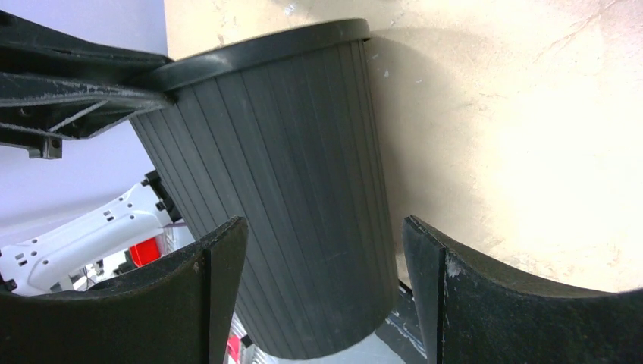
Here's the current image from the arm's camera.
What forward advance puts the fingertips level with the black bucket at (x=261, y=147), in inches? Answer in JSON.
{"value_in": 3.1}
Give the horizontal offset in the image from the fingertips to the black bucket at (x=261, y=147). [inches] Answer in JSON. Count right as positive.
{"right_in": -1.7}
